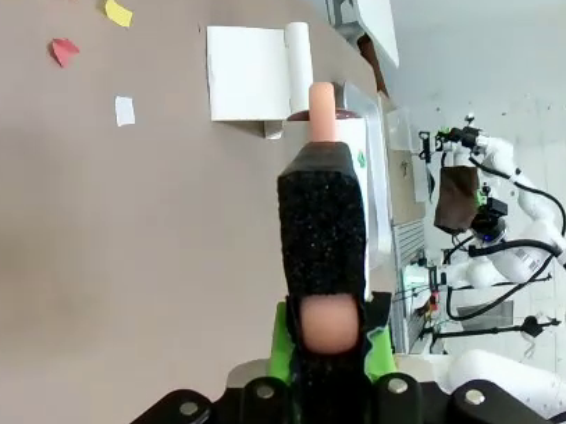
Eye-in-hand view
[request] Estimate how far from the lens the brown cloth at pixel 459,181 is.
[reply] Roughly 106.5 cm.
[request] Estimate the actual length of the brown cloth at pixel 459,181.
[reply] 14.6 cm.
